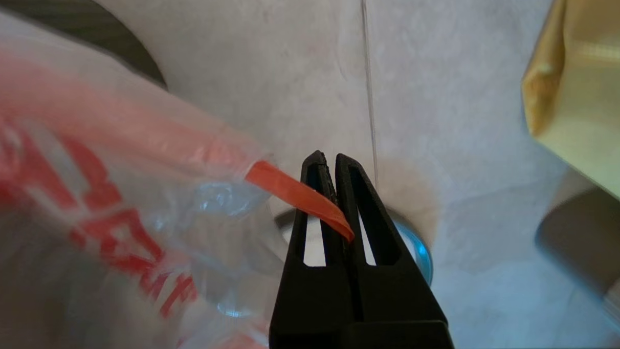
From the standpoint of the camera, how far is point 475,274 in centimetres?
45.6

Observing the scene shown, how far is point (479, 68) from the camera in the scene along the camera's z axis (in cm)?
30.6

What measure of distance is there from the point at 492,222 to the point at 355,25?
302 millimetres

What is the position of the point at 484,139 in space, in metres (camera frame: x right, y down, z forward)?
(0.185, -0.037, 0.348)

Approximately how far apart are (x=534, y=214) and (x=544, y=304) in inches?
8.16

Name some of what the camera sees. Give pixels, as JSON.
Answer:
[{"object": "full trash bag", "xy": [107, 205]}]

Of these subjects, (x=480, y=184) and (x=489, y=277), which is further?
(x=489, y=277)

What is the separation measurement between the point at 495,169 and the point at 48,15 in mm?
430

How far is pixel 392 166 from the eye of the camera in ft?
1.135

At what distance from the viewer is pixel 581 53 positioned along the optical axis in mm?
256

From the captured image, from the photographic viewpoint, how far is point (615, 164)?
0.280 metres

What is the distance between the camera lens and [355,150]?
0.331 m

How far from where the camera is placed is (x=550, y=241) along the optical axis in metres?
0.415

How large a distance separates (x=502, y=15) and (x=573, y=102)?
0.096 m

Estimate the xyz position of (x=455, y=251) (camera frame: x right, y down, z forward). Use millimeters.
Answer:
(188, 100, 426)

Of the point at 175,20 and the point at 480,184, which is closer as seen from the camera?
the point at 175,20

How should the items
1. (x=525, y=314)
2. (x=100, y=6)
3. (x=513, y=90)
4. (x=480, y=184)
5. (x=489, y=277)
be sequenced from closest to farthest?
1. (x=100, y=6)
2. (x=513, y=90)
3. (x=480, y=184)
4. (x=489, y=277)
5. (x=525, y=314)

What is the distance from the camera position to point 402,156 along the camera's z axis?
342mm
